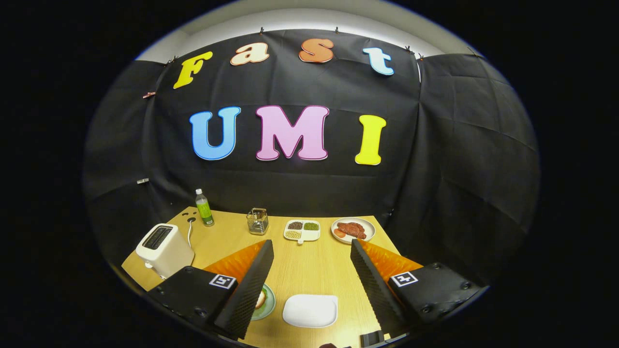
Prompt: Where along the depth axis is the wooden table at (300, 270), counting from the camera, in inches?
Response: About 17.2 inches.

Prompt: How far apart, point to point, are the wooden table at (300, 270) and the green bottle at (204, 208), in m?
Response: About 0.542 metres.

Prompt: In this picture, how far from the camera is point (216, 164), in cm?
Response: About 73.5 centimetres.

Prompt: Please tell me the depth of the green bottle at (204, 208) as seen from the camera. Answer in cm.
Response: About 61.5 centimetres.

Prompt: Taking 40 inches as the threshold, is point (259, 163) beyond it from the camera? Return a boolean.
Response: False

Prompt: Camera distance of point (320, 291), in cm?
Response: About 34.8 centimetres.

